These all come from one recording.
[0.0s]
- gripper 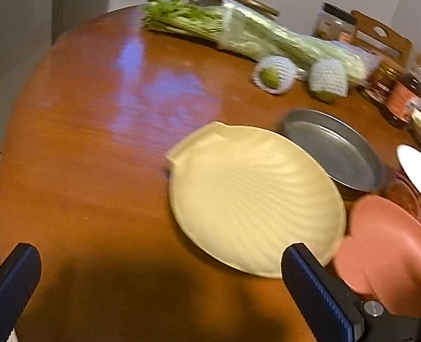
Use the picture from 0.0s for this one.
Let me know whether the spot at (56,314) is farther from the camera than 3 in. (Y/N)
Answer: Y
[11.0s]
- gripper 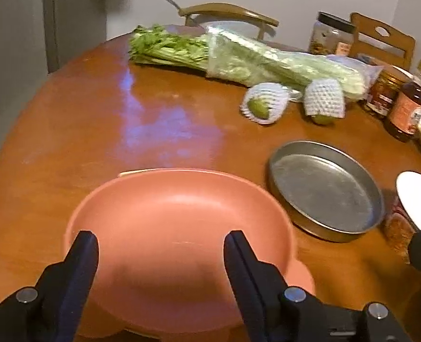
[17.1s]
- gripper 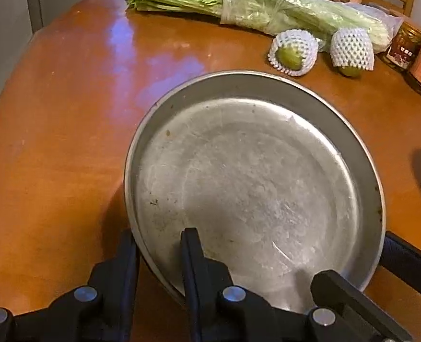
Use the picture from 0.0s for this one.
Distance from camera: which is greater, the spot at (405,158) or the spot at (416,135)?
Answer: the spot at (416,135)
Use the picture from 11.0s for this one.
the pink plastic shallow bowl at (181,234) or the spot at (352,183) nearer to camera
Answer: the pink plastic shallow bowl at (181,234)
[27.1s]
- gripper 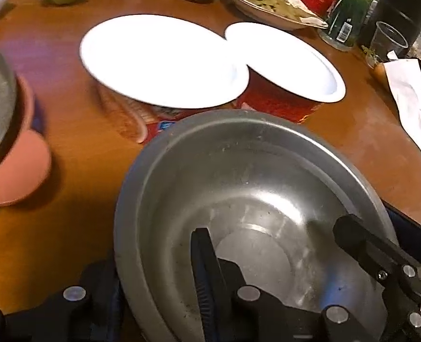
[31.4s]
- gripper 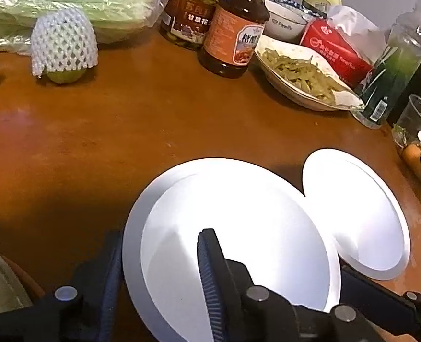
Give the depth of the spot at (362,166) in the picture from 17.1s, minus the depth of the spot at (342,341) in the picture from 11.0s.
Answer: 4 in
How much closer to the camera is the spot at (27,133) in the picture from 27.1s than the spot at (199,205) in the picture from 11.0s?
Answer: 4 in
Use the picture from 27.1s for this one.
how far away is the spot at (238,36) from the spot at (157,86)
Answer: about 4 in
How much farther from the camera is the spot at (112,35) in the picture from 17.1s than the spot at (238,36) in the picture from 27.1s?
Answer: 4 in
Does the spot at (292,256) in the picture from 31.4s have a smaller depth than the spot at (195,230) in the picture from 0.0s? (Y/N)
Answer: Y
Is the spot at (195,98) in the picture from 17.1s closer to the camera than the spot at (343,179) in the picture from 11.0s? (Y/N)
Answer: Y
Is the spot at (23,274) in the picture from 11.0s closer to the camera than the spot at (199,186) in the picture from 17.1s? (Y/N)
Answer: N
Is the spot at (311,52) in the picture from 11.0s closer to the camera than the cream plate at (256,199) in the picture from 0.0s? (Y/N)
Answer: N
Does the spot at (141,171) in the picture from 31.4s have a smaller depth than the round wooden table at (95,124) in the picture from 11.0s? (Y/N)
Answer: Y
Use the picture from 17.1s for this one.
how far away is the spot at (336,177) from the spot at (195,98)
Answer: about 4 in
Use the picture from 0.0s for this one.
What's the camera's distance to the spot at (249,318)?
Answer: about 7 in
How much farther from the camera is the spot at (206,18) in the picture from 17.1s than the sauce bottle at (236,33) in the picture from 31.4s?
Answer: 4 in
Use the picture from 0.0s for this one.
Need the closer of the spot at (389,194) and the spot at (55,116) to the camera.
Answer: the spot at (55,116)
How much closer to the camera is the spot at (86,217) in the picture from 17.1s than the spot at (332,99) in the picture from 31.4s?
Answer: 9 in
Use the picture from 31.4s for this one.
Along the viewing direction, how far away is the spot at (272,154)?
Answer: about 11 in
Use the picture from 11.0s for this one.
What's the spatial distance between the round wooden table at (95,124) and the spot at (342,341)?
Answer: about 13 in
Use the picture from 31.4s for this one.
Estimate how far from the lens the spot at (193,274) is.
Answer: about 6 in
